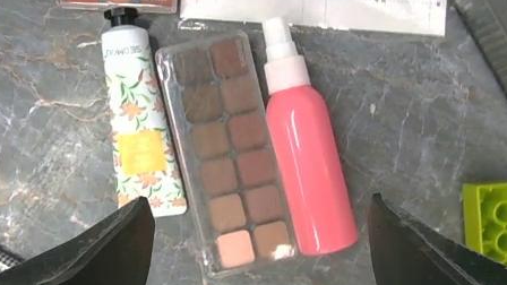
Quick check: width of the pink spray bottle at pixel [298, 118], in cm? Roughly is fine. ~3 centimetres
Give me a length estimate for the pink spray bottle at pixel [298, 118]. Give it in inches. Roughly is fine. ~5 inches
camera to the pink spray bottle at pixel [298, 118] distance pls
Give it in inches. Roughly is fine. ~10 inches
